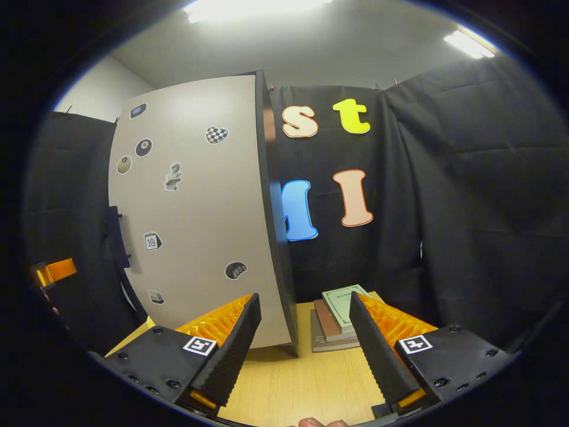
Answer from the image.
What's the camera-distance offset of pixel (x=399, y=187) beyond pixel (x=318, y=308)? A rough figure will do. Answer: About 21 cm.
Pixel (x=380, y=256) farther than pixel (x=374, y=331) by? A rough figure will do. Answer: About 75 cm.
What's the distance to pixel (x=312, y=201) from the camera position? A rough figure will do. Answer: About 85 cm.
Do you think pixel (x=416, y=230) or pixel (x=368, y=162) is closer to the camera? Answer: Pixel (x=416, y=230).
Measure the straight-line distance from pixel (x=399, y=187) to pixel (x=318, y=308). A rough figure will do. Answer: About 73 cm.
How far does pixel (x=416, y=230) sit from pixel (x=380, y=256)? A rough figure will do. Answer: About 24 cm.
